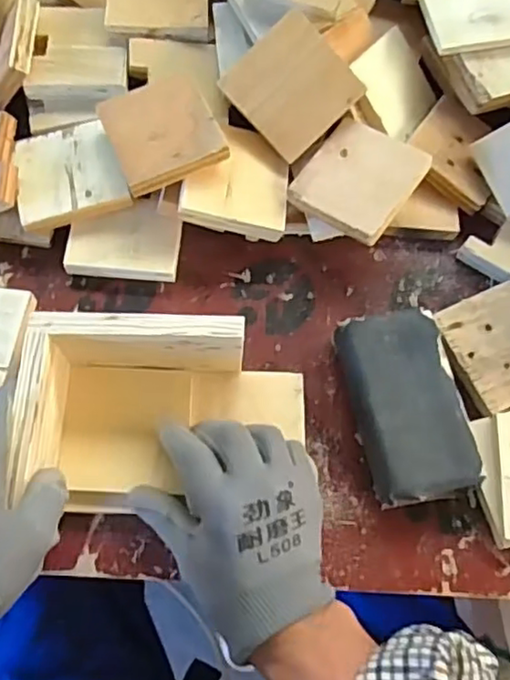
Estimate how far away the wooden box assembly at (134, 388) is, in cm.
43.4
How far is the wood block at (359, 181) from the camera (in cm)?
51.5
